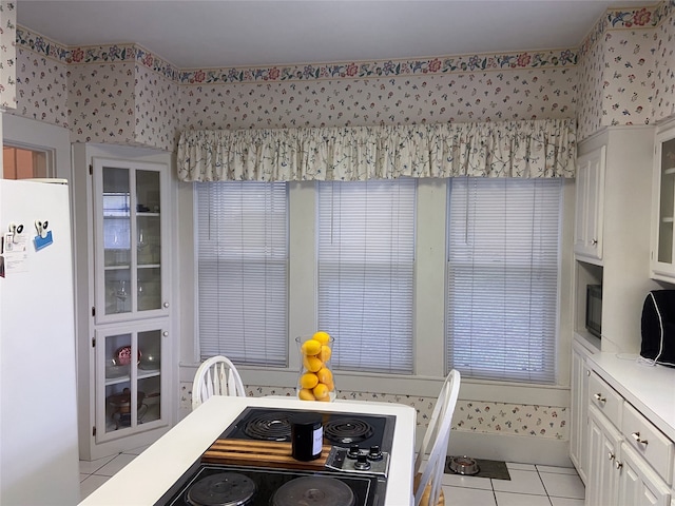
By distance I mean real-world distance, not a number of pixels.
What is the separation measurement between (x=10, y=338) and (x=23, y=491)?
63 cm

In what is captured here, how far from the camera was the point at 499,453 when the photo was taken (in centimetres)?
341

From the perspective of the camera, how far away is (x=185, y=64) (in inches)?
142

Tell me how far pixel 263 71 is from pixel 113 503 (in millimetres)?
2987

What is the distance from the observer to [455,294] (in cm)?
348

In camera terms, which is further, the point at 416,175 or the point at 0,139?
the point at 416,175

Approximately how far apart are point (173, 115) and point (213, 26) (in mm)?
939

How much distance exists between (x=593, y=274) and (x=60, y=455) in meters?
3.06

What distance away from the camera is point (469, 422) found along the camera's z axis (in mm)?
3447

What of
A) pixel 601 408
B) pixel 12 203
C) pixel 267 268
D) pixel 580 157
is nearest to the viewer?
pixel 12 203

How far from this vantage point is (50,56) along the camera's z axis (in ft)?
10.4

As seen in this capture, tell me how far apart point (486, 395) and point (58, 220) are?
2.70 metres

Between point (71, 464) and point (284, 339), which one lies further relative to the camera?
point (284, 339)

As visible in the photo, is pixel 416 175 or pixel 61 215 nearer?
pixel 61 215

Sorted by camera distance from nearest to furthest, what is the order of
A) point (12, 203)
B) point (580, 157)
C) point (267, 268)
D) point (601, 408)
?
point (12, 203) → point (601, 408) → point (580, 157) → point (267, 268)

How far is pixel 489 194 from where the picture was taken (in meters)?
3.39

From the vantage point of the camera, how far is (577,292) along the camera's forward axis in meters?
3.25

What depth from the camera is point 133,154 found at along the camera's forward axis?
3463 mm

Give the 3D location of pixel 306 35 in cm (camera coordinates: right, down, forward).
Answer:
(-18, -127, 304)

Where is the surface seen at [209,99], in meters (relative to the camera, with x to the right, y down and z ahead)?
(-0.91, -1.09, 3.72)

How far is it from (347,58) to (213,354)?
2287 mm

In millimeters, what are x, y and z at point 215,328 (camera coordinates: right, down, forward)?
(-893, 553, 3832)

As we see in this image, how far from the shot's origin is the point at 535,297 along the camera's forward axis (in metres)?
3.38
